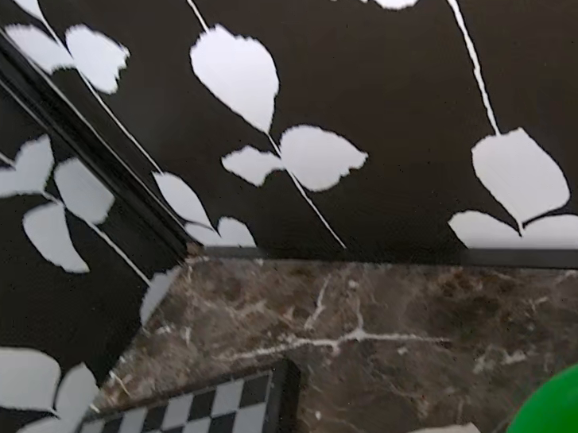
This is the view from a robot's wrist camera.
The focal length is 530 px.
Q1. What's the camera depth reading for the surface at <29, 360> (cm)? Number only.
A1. 70.8

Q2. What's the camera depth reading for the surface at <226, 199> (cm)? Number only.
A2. 71.4

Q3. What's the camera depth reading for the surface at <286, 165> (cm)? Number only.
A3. 60.1

